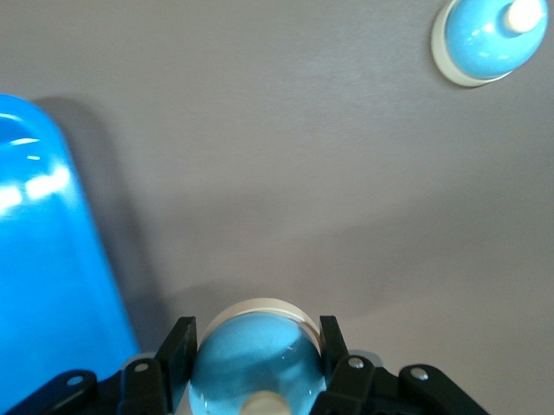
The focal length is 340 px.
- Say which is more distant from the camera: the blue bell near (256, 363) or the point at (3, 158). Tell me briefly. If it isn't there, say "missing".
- the point at (3, 158)
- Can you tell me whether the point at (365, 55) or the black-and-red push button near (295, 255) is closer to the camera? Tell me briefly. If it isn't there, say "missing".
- missing
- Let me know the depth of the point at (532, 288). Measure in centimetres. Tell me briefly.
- The depth is 26.9 cm.
